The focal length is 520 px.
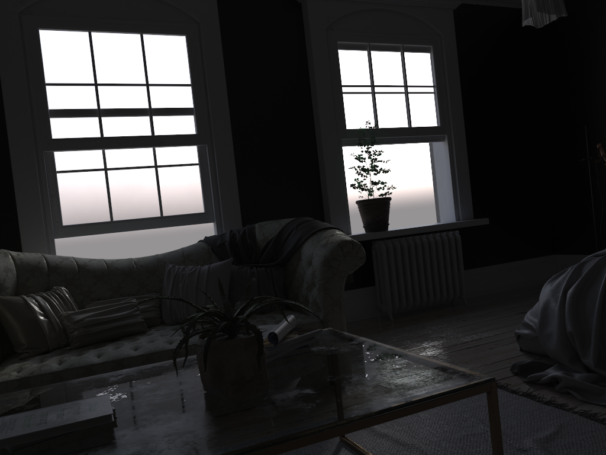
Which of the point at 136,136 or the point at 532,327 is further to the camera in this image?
the point at 136,136

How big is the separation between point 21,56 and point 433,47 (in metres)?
4.15

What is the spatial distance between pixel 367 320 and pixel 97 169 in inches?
118

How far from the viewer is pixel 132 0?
15.1 feet

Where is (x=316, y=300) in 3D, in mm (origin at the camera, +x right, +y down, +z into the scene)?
(97, 431, 3649)

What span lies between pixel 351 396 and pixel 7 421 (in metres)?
0.99

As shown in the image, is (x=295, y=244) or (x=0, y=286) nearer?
(x=0, y=286)

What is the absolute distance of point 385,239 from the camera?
18.8 ft

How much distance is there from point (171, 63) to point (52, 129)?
1.18 m

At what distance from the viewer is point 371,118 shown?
558 cm

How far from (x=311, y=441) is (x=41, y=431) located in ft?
2.37

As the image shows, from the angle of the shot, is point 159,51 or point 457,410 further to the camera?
point 159,51

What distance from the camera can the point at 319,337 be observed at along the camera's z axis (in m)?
2.38

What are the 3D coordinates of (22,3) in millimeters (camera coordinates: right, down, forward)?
(-2255, -1887, 4222)

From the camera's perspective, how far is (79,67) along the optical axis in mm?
4435

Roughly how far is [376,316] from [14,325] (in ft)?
11.5

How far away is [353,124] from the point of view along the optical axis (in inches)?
216

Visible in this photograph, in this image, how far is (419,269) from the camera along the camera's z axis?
17.9 ft

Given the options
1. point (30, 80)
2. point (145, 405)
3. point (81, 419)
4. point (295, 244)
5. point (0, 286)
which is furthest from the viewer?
point (30, 80)

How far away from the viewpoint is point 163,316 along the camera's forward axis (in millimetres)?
3888

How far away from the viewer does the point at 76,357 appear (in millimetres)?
3080

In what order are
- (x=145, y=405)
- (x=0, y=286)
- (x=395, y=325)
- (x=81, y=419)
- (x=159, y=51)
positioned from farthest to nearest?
(x=395, y=325)
(x=159, y=51)
(x=0, y=286)
(x=145, y=405)
(x=81, y=419)

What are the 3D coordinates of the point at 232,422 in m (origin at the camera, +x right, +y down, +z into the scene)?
(-0.19, 0.51, 1.45)
